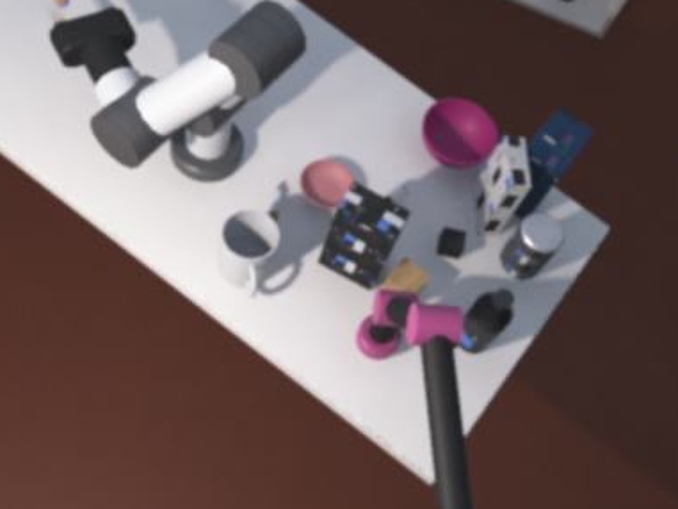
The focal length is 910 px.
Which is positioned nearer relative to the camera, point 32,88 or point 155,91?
point 155,91

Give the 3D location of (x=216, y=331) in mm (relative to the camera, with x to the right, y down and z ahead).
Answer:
(-292, 184, 2156)

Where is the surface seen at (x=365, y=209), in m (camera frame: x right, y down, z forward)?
(0.039, -0.066, 1.337)

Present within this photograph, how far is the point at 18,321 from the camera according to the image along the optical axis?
2.082 metres

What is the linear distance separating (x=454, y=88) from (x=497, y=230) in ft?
3.831

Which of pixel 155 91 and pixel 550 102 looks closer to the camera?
pixel 155 91

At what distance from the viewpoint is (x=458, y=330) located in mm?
1071

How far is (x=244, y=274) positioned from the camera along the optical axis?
1.387 metres

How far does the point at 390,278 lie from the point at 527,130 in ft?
4.334

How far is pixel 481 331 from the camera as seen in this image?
137.7 centimetres

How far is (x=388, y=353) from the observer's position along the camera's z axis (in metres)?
1.393

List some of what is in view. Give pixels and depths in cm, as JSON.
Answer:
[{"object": "box", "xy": [552, 157], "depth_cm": 143.2}, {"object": "mug", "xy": [248, 242], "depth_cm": 146.4}]

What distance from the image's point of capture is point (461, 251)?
4.926ft

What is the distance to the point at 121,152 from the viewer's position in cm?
130.1

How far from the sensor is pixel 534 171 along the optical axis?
1.480 meters

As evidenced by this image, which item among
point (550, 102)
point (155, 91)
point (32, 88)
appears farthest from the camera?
point (550, 102)

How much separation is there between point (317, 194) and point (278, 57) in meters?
0.360

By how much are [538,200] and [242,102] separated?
0.516m
